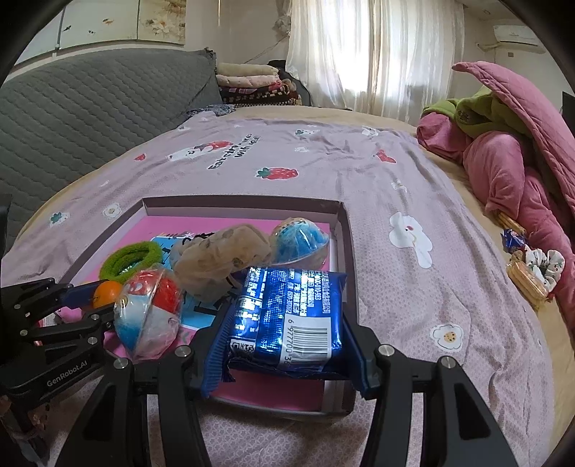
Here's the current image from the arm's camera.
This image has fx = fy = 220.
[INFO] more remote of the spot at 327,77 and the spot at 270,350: The spot at 327,77
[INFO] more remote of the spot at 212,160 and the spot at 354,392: The spot at 212,160
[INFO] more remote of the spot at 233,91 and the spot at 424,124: The spot at 233,91
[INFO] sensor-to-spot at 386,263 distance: 21.7 centimeters
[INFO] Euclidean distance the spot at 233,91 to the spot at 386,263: 190.3 centimeters
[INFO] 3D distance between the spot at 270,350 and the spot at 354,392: 5.2 centimeters
